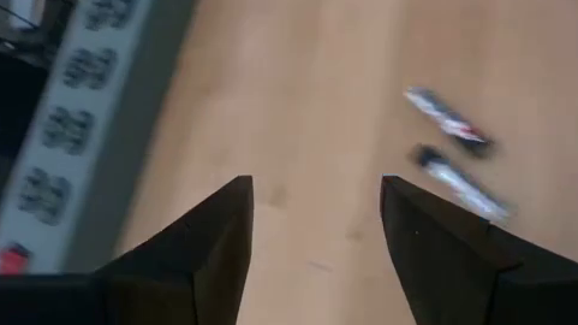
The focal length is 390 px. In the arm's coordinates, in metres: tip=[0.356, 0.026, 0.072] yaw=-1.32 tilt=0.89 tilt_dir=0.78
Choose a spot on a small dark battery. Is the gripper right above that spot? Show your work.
Small dark battery: pixel (457, 126)
Spot straight below the gripper: (411, 225)
Offset right in the picture: about 0.027 m
Offset up in the picture: about 0.038 m
Picture right, in the arm's axes = (cos(yaw), sin(yaw)) = (cos(-1.32), sin(-1.32)) = (0.248, -0.969)
Picture up, in the arm's axes = (-sin(yaw), cos(yaw)) = (0.969, 0.248)
Move = offset right * picture right + offset up * picture up = 0.027 * (0.248, -0.969) + 0.038 * (0.969, 0.248) = (0.044, -0.017) m
Target = tip + move = (0.356, 0.026) + (0.044, -0.017) = (0.400, 0.009) m
Distance to move = sqrt(0.044^2 + (-0.017)^2) = 0.047 m
Lined up (within 0.02 m)? 0.047 >= 0.02, so no
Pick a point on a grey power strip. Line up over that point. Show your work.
Grey power strip: pixel (72, 184)
Spot straight below the gripper: (411, 225)
Offset right in the picture: about -0.218 m
Offset up in the picture: about 0.038 m
Picture right, in the arm's axes = (cos(yaw), sin(yaw)) = (cos(-1.32), sin(-1.32)) = (0.248, -0.969)
Picture up, in the arm's axes = (-sin(yaw), cos(yaw)) = (0.969, 0.248)
Move = offset right * picture right + offset up * picture up = -0.218 * (0.248, -0.969) + 0.038 * (0.969, 0.248) = (-0.017, 0.221) m
Target = tip + move = (0.356, 0.026) + (-0.017, 0.221) = (0.339, 0.247) m
Distance to move = sqrt((-0.017)^2 + 0.221^2) = 0.222 m
Lined up before the move (within 0.02 m)? 0.222 >= 0.02, so no
